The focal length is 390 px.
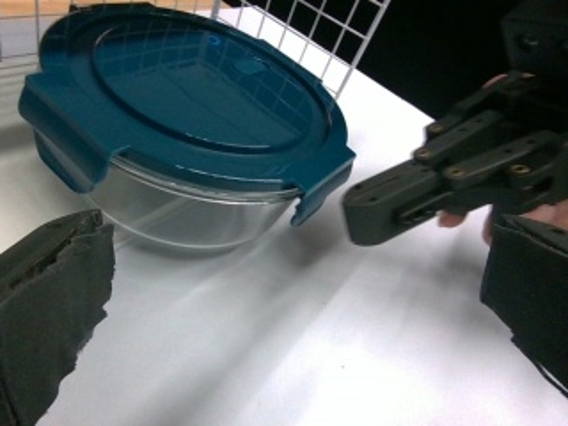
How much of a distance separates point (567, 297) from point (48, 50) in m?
0.202

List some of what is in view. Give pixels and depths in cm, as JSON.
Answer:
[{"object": "dark teal clip-on lid", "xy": [187, 98], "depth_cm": 18.1}]

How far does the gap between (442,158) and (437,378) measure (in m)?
0.125

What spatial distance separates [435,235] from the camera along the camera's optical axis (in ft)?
1.059

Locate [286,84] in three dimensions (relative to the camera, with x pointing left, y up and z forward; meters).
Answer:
(-0.001, 0.075, 0.224)

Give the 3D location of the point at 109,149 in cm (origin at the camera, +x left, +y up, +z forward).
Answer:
(6.6, 2.4, 14.0)

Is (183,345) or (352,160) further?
(352,160)

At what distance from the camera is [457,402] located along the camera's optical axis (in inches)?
8.51

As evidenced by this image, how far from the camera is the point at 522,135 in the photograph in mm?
185

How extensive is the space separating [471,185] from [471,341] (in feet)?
0.446

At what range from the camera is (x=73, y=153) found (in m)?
0.145

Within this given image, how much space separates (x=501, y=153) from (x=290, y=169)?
8.8 centimetres

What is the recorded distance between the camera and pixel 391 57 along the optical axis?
0.603 metres

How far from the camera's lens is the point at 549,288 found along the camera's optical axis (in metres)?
0.077

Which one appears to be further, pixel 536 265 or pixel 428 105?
pixel 428 105

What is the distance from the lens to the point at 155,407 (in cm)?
15.4

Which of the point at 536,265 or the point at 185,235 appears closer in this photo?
the point at 536,265

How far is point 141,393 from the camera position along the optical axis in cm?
15.6
